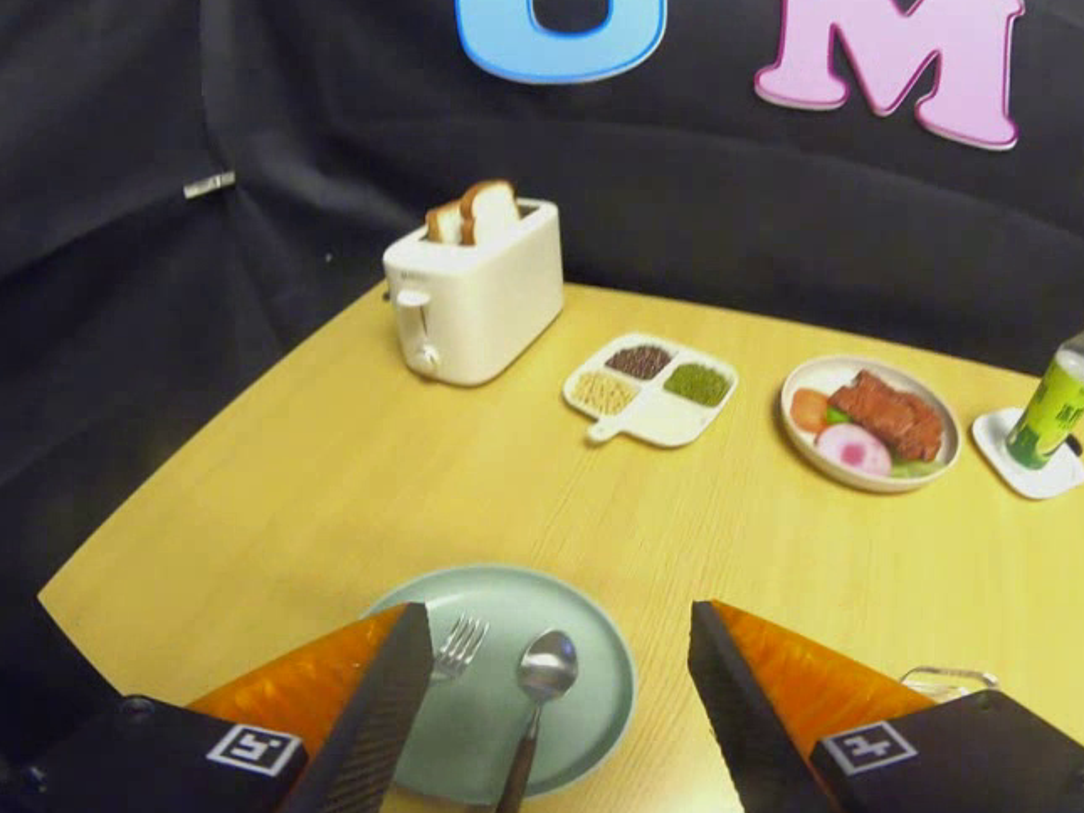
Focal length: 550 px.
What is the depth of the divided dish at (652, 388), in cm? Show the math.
Physical span ≈ 17.8 cm
Opposite edges: (565, 386), (730, 394)
Apparent span = sqrt((730 - 565)^2 + (394 - 386)^2) = 165 px
Depth = focal length * physical span / apparent span = 550 * 17.8 / 165 = 59.3 cm
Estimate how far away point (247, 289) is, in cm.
93.8
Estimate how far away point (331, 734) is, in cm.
7.6
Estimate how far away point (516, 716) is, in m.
0.30
